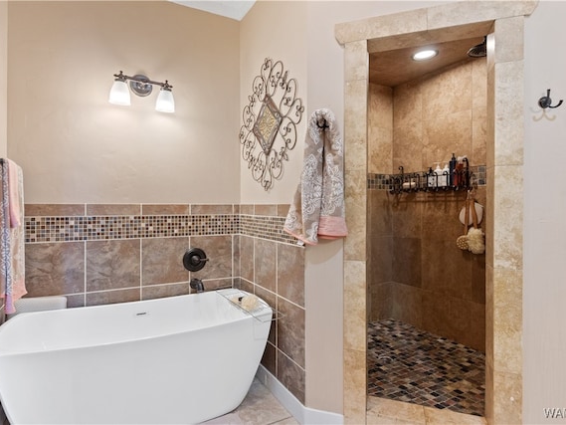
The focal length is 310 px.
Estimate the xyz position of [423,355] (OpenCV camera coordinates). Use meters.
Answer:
(1.17, 1.20, 2.62)

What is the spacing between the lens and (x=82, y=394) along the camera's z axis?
4.79 feet

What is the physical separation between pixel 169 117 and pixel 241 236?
3.62 feet

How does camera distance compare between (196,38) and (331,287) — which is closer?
(331,287)

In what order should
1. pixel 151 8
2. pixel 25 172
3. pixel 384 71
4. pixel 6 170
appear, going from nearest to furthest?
1. pixel 6 170
2. pixel 25 172
3. pixel 151 8
4. pixel 384 71

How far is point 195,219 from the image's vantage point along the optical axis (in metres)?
2.46

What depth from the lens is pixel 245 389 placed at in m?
1.93

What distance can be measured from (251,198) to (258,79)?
92 centimetres

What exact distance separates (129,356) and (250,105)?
193cm

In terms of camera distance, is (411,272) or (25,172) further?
(411,272)

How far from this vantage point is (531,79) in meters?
1.48

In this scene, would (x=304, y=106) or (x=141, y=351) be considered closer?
(x=141, y=351)

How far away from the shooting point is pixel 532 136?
1.48 metres

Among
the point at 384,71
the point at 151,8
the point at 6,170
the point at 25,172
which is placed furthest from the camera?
the point at 384,71

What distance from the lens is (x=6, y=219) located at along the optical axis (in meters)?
1.52

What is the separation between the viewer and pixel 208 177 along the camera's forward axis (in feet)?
8.28

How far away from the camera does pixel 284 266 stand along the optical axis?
201 cm

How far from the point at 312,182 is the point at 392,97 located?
89.0 inches

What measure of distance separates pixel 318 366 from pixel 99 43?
8.59 feet

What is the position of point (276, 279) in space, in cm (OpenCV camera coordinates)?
(-5, 46, 210)

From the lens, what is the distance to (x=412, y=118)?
10.5ft

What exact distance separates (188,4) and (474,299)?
3.39 m

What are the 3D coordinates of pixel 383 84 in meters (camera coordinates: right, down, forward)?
(1.06, -1.37, 3.32)
